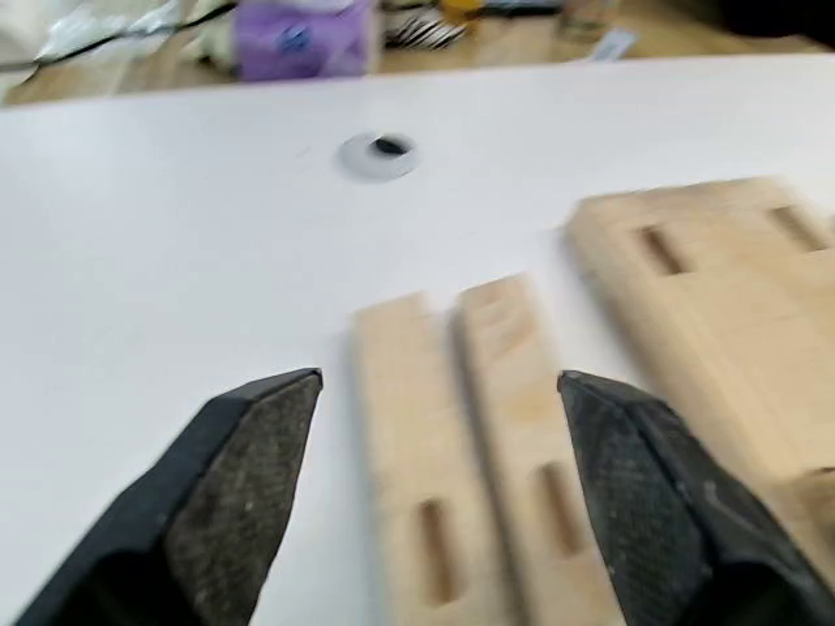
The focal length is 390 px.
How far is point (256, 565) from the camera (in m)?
0.067
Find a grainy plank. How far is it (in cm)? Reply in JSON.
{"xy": [422, 544], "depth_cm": 13.4}
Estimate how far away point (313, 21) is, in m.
0.355
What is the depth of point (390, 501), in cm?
14.1
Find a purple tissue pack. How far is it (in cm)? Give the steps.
Position in the image: (285, 42)
Edges: (235, 42), (367, 39)
Size in the image = sqrt((367 - 235)**2 + (42 - 39)**2) = 132 px
Real size ~ 11.8 cm
Depth = focal length * real size / size in the image = 390 * 11.8 / 132 = 34.9 cm
